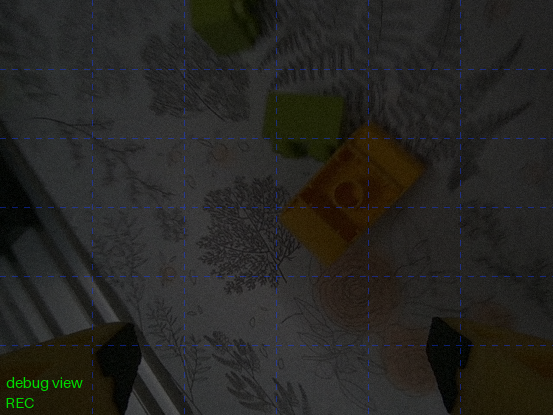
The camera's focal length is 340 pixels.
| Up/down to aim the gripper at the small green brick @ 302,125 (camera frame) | up |
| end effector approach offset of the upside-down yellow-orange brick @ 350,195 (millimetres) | 62 |
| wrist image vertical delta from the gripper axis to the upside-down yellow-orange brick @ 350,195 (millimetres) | up by 15 |
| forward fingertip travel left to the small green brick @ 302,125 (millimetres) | 67 |
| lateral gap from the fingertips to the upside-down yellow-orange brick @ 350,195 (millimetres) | right by 30 |
